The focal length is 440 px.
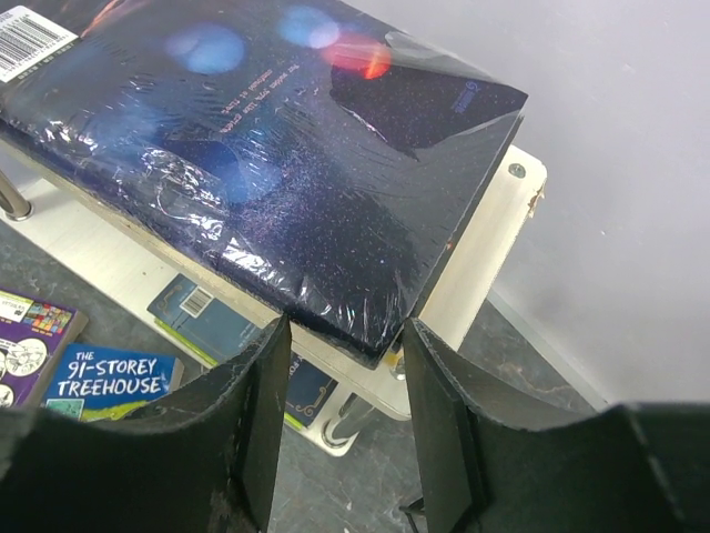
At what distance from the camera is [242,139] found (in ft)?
0.542

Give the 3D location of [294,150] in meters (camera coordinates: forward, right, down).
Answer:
(0.167, -0.022, -0.045)

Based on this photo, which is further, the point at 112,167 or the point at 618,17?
the point at 618,17

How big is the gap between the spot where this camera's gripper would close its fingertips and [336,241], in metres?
0.030

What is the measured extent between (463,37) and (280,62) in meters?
0.356

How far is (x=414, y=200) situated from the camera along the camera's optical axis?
0.165m

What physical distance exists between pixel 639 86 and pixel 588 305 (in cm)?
27.6

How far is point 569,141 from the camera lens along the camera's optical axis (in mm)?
445

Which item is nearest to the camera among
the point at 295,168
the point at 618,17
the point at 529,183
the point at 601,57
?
the point at 295,168

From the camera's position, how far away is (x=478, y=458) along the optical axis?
0.205 feet

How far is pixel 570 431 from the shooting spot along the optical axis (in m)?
0.041

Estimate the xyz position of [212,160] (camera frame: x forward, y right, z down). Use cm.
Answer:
(15.9, -5.2, -3.9)

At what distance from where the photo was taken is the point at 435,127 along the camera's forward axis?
0.184 meters

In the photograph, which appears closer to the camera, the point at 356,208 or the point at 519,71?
the point at 356,208

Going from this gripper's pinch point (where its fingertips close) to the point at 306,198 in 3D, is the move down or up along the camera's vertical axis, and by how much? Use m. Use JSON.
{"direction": "up", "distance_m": 0.046}

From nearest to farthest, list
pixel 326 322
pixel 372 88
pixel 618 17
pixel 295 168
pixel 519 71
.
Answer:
pixel 326 322
pixel 295 168
pixel 372 88
pixel 618 17
pixel 519 71

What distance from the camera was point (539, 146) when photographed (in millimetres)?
474

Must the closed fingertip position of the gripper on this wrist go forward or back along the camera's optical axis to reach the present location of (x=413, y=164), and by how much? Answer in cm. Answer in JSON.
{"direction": "forward", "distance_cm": 2.4}

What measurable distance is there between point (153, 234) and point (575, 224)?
474 mm

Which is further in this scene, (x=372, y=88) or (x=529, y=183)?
(x=529, y=183)

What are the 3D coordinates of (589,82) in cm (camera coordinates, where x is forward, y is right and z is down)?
(39.8, 21.9, -17.1)

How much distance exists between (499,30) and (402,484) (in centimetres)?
50.8

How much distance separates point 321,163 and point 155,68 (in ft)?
0.264

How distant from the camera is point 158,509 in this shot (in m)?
0.054

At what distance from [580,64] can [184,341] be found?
1.548 feet

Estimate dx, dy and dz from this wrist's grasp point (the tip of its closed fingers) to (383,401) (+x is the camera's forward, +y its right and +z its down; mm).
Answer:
(56, 16, 43)

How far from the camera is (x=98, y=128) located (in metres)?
0.158
